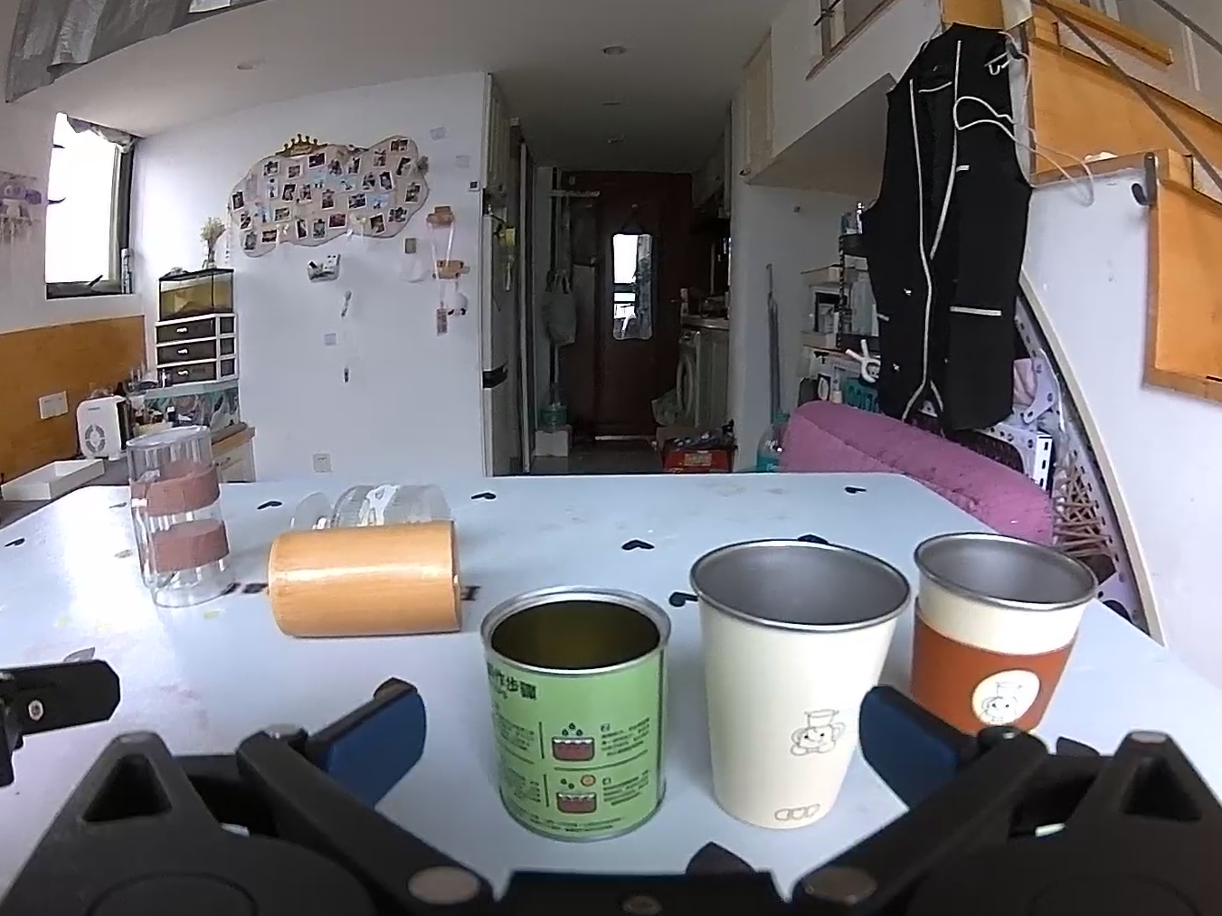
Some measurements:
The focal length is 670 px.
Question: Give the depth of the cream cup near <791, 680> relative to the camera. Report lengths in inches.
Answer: 8.6 in or so.

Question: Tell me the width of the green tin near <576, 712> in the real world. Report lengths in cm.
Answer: 6.5 cm

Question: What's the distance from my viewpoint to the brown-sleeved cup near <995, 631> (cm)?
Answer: Roughly 22.8 cm from the viewpoint.

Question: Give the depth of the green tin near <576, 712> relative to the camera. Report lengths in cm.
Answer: Approximately 22.7 cm.

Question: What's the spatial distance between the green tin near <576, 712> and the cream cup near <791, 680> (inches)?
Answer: Approximately 2.9 in.

